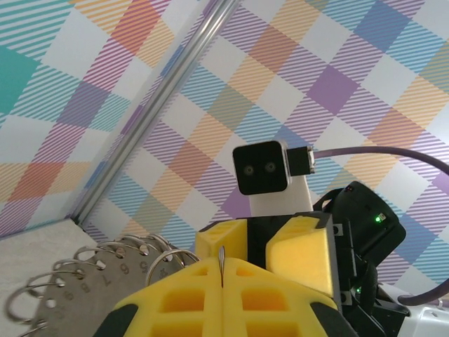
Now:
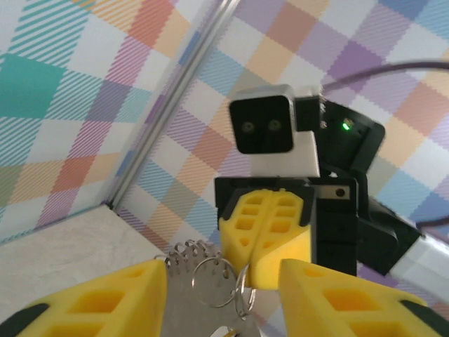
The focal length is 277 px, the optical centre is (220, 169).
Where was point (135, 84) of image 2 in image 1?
[114, 90]
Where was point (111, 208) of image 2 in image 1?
[77, 223]
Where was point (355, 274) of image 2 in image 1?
moved
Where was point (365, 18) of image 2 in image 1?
[341, 46]
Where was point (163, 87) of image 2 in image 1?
[142, 97]
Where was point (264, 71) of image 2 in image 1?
[245, 88]
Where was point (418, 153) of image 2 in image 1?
[391, 175]
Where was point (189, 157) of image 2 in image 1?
[165, 171]
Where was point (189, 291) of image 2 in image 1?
moved
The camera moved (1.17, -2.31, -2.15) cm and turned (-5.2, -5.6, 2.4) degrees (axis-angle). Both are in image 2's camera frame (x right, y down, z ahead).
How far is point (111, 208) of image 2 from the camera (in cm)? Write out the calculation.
Same point in image 1: (77, 223)
Lens distortion: small
With the camera's turn undone = (77, 223) rotated by (5.2, 5.6, -2.4) degrees = (113, 201)
Disparity in y = 201 − 208 = -7 px, too small to triangulate
Depth by eye ≈ 81.3 cm
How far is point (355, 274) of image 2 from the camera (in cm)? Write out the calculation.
Same point in image 1: it moved, so can't triangulate
Depth by eye ≈ 18.1 cm
